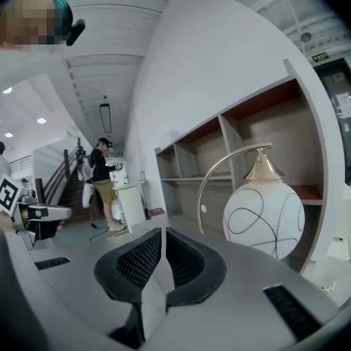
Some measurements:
The actual distance between the spot at (x=238, y=110) and the spot at (x=148, y=221) is close to 95.0 cm.
The actual distance between the spot at (x=259, y=203) and the spot at (x=165, y=99) is close to 99.4 cm.
The actual distance between the spot at (x=133, y=264) and the spot at (x=252, y=113) is close to 51.5 cm.
The distance between the camera and the spot at (x=148, y=221) comes out to 84.3 cm.
Between the spot at (x=133, y=264) and the spot at (x=238, y=145), the one that lies farther from the camera is the spot at (x=238, y=145).
From where the picture was taken, the spot at (x=238, y=110) is about 28.4 cm away.
From the lens, the spot at (x=259, y=203) is about 10.9 cm away.
Looking through the camera, the spot at (x=252, y=113) is about 31.6 cm away.
